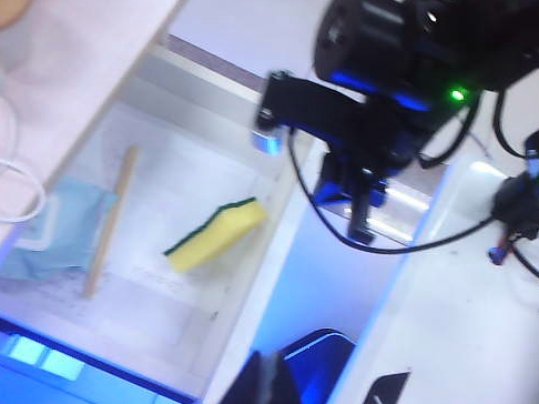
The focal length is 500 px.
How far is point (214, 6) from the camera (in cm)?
156.4
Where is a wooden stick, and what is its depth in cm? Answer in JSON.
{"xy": [111, 220], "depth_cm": 60.9}
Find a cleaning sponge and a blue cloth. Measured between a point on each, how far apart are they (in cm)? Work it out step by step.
Cleaning sponge: at (220, 234), depth: about 54.0 cm
Blue cloth: at (58, 230), depth: about 56.9 cm
Difference across the image: about 18.7 cm
Depth difference = 56.9 - 54.0 = 2.9 cm
Total distance = sqrt(difference across the image^2 + depth difference^2) = sqrt(18.7^2 + 2.9^2) = 18.9 cm
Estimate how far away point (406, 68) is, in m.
0.298
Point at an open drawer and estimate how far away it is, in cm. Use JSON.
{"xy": [256, 269], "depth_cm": 52.3}
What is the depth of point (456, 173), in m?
0.569
